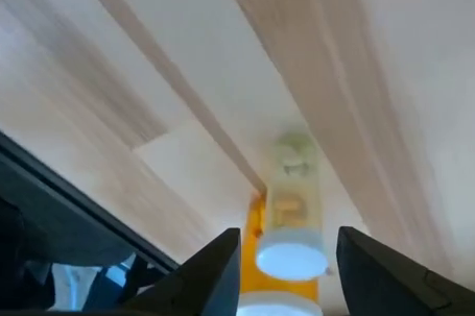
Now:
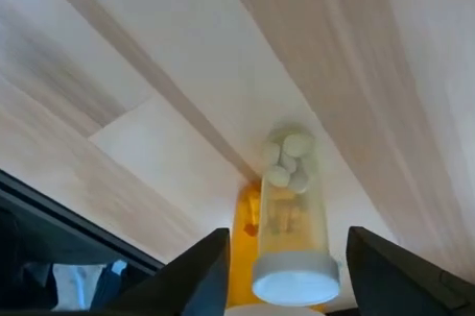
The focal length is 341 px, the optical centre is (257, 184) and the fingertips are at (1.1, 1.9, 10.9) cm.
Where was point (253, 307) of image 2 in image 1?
[257, 292]
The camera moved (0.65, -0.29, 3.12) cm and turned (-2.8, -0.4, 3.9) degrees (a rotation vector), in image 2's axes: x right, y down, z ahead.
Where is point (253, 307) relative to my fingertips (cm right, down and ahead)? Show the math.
Same point in image 1: (257, 292)
Lens distortion: small
Corrected for the turn = (257, 292) rotated by (2.8, 0.4, -3.9) degrees = (266, 274)
Shift in y = 274 − 307 = -33 px
Pixels from centre = 274 − 184 = 90 px
Depth = (focal length × move down − pixels from centre × move ahead) / shift = (341 × (-0.29) − 90 × 3.12) / (-33) = (-98.89 − 280.8) / (-33) = -379.69 / (-33) = 11.5 cm
Right of the camera = (x − centre x) × depth / focal length = (253 − 257) × 11.5 / 341 = -0.1 cm
Down from the camera = (y − centre y) × depth / focal length = (307 − 184) × 11.5 / 341 = 4.1 cm
Offset = (right, down, depth) − fingertips = (-0.1, 4.1, 11.5) − (1.1, 1.9, 10.9) = (-1.2, 2.2, 0.6) cm
Would closing now pinch that exact spot? no
